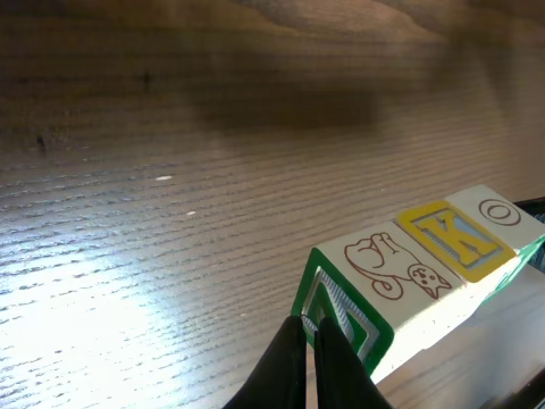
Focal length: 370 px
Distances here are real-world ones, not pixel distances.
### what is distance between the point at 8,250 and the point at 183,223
Around 5.5 centimetres

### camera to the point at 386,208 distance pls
Around 20.7 centimetres

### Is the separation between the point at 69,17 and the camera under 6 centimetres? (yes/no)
No

